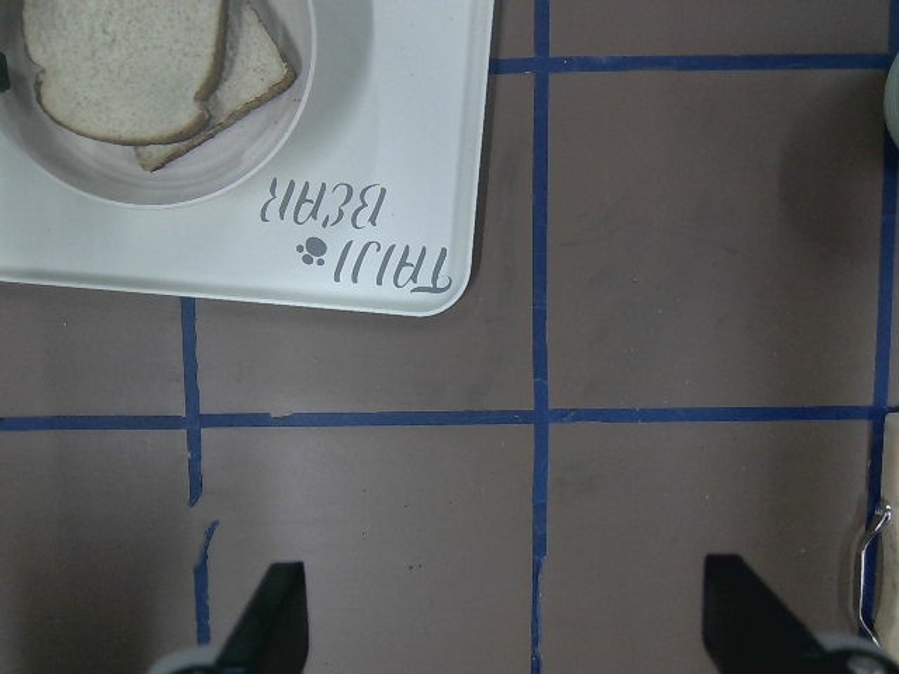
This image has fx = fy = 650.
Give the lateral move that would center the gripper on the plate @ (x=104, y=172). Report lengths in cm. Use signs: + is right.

-25.1

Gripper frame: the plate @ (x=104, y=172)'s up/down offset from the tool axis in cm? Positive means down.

-13.8

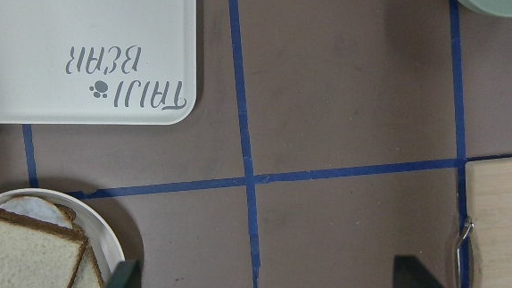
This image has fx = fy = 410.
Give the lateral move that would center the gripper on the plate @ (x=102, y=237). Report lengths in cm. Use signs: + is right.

-16.4

